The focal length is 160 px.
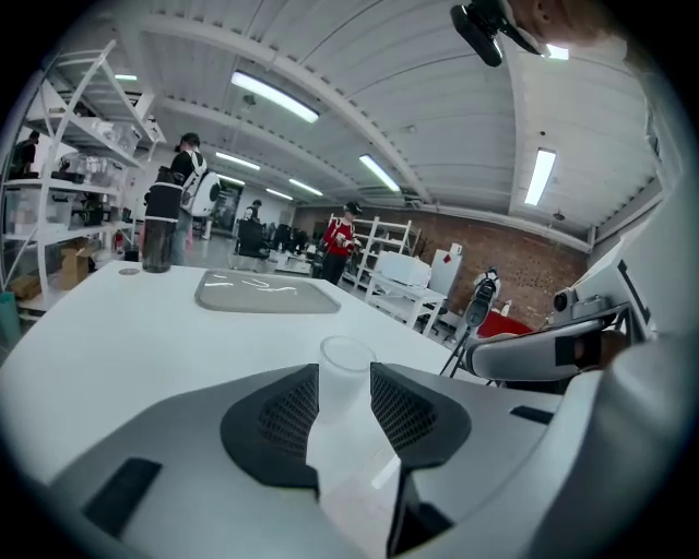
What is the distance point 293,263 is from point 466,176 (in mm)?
4094

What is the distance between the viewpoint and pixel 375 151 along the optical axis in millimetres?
2636

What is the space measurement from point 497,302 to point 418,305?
9.302 feet

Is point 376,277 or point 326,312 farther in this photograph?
point 376,277

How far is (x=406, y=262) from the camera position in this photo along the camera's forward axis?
1.445 meters

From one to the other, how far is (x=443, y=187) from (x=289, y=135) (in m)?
3.411

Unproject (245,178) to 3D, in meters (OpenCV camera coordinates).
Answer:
(-3.356, -3.334, 4.413)

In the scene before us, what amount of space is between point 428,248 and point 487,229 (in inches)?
55.86

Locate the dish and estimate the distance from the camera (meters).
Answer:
(269, 294), 0.427 meters

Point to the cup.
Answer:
(347, 355)

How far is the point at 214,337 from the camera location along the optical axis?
206 mm

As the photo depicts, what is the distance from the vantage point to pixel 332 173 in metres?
3.864

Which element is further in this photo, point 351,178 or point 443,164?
point 351,178

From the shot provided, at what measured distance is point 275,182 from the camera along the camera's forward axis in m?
4.916

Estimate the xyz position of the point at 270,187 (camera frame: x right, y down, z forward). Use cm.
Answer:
(-265.1, -318.9, 494.5)

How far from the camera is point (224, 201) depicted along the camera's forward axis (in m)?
4.382

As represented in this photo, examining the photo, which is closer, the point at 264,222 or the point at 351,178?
the point at 351,178

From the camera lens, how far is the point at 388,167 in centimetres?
306.2

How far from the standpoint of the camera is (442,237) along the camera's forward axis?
355.7cm
